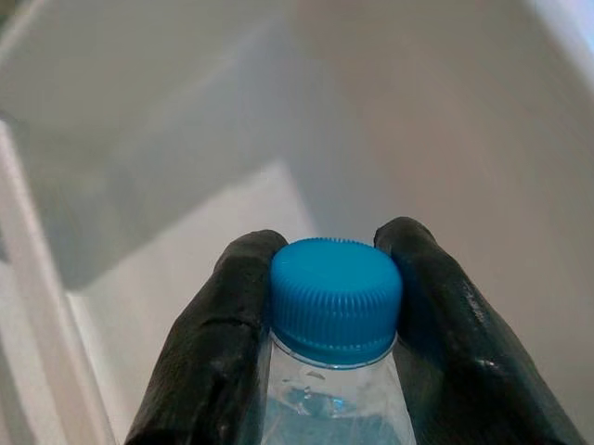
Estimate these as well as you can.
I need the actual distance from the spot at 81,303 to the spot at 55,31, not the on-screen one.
approximately 7.1 in
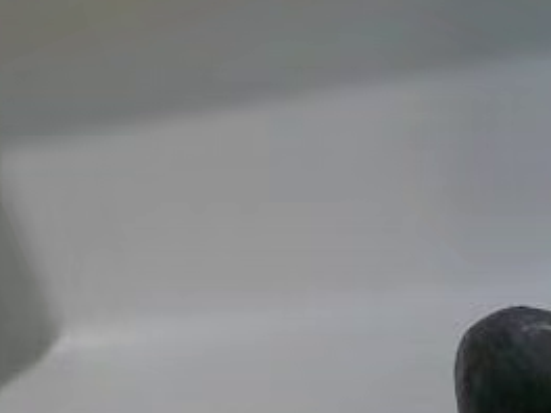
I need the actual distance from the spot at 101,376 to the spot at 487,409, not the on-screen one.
approximately 11.9 in
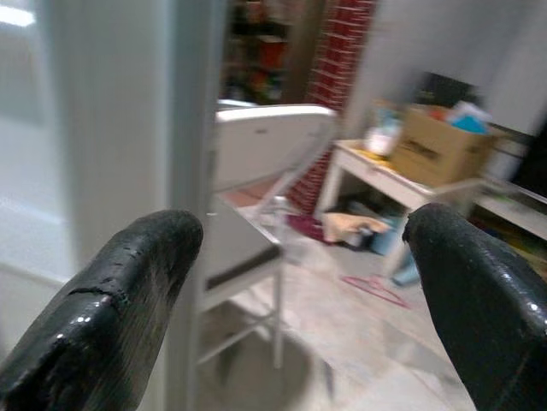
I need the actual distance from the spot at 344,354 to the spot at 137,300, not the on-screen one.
approximately 44.9 in
